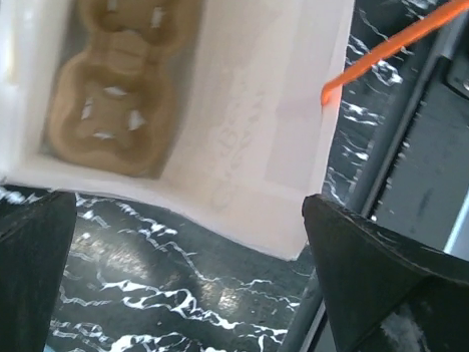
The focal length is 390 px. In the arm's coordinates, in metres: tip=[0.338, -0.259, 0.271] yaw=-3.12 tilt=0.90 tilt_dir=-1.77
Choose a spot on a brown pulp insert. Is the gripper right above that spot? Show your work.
Brown pulp insert: at (111, 113)
Going straight down, the gripper lands at: (130, 171)
Error right in the picture ≈ -0.017 m
Error up in the picture ≈ 0.055 m
Picture right, in the arm's axes = (cos(yaw), sin(yaw)) = (cos(-3.12), sin(-3.12)) = (-1.000, -0.022)
Picture up, in the arm's axes = (-sin(yaw), cos(yaw)) = (0.022, -1.000)
Move = error right × picture right + error up × picture up = -0.017 × (-1.000, -0.022) + 0.055 × (0.022, -1.000) = (0.018, -0.055) m
New position = tip + move = (0.338, -0.259) + (0.018, -0.055) = (0.356, -0.314) m
Distance to move = √(0.018² + (-0.055)²) = 0.058 m
Lined up (within 0.02 m)? 0.058 ≥ 0.02, so no
